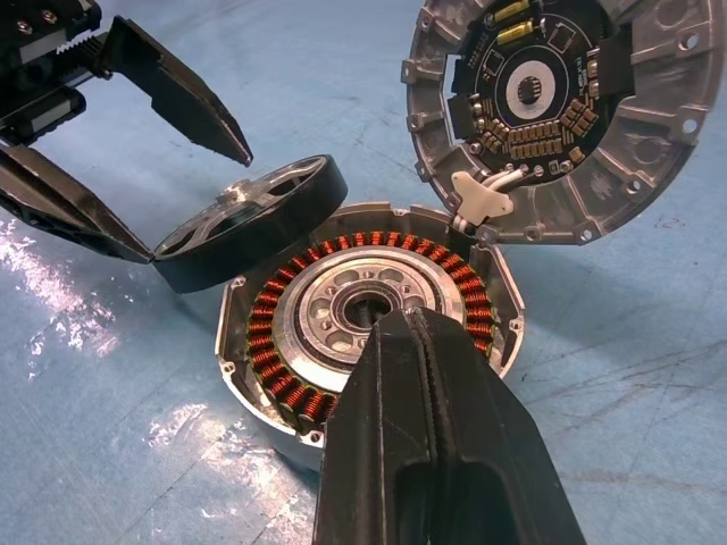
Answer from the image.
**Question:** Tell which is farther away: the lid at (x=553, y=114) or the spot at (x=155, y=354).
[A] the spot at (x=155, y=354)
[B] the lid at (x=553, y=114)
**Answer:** A

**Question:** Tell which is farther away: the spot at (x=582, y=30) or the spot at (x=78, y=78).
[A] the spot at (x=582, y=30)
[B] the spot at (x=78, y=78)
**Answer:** B

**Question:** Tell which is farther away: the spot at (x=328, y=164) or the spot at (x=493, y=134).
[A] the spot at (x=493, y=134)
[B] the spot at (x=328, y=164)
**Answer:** B

